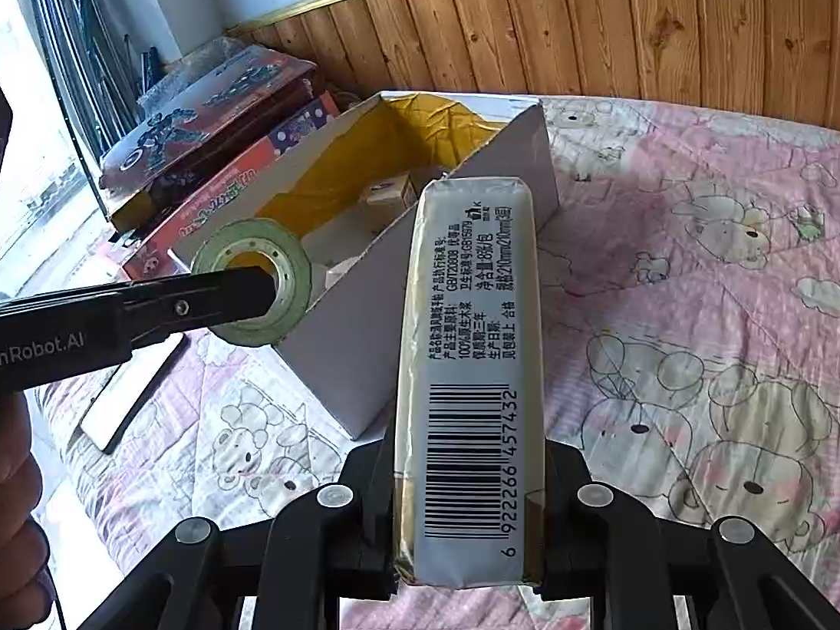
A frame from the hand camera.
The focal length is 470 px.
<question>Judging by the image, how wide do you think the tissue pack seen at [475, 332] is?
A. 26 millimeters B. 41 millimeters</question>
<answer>A</answer>
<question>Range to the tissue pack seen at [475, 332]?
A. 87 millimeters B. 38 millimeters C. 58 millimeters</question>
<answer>A</answer>
